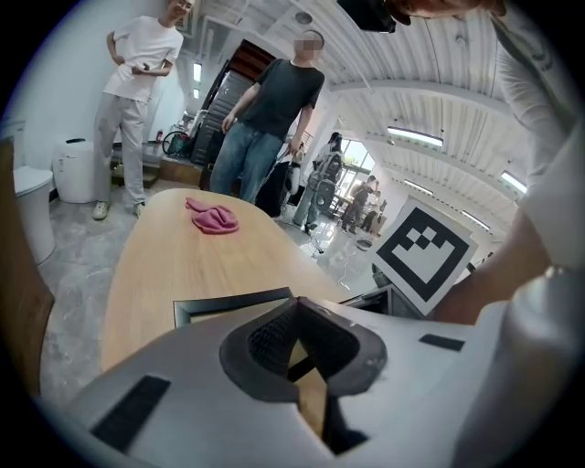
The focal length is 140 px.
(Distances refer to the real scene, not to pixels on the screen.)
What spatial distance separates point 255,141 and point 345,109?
3233 mm

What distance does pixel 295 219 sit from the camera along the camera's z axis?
7.509 ft

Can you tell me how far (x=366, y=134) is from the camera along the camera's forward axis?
3.30m

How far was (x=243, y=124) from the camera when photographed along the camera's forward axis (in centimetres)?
75.2

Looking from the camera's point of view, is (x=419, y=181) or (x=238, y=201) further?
(x=419, y=181)

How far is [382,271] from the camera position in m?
0.09

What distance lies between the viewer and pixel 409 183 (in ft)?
13.46

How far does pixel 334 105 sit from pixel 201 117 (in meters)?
2.78

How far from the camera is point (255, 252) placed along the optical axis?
0.36m

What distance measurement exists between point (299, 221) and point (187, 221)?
1.97m

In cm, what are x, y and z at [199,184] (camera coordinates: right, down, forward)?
(-141.7, -70.6, 173.7)

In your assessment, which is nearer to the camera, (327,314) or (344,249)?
(327,314)

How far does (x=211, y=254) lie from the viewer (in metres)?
0.28

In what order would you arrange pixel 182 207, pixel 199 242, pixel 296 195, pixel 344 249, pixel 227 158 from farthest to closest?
1. pixel 296 195
2. pixel 344 249
3. pixel 227 158
4. pixel 182 207
5. pixel 199 242

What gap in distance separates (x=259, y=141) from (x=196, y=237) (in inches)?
31.62

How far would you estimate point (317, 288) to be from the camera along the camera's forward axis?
0.34 metres

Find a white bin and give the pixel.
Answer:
(73, 168)

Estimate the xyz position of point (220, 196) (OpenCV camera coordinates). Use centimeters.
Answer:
(-36.2, -16.9, 60.7)
